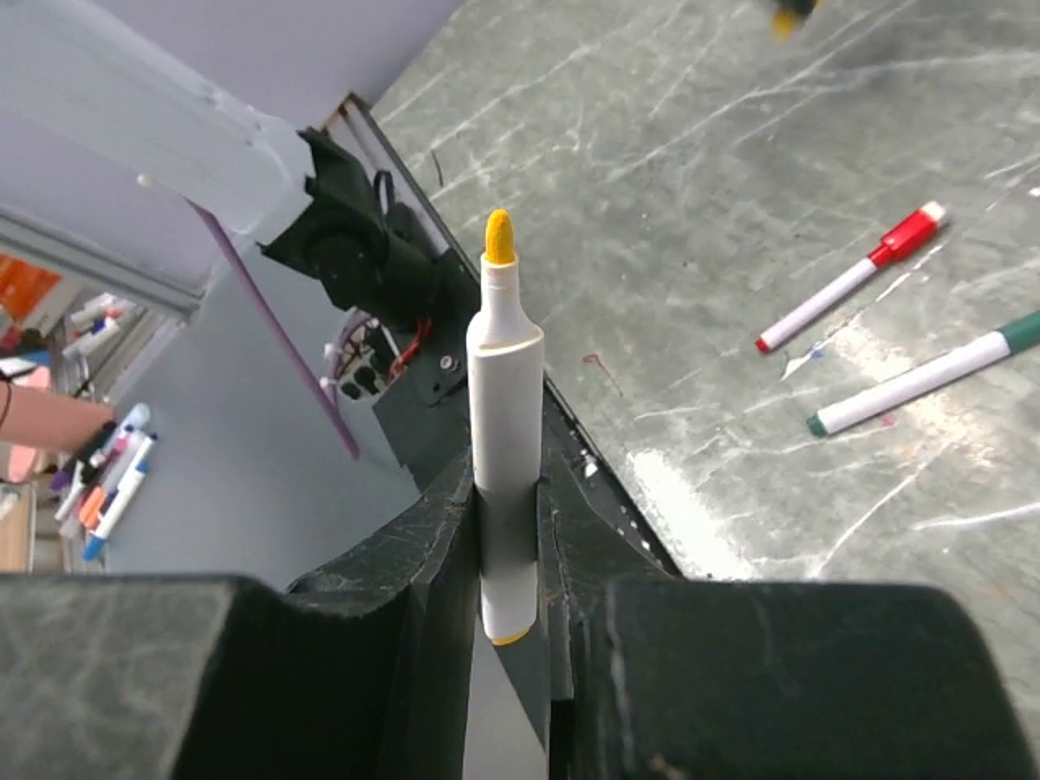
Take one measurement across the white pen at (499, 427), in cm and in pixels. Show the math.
True size ≈ 1.3 cm
Opposite edges: (470, 427), (541, 427)
Size in pixels = 541 - 470 = 71 px
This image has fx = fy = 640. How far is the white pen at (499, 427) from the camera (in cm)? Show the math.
Depth = focal length × true size / size in pixels = 640 × 1.3 / 71 = 11.7 cm
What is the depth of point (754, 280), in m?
0.371
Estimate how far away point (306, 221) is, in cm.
38.7
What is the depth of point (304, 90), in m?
0.651
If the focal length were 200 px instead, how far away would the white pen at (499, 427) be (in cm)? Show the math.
Depth = focal length × true size / size in pixels = 200 × 1.3 / 71 = 3.7 cm
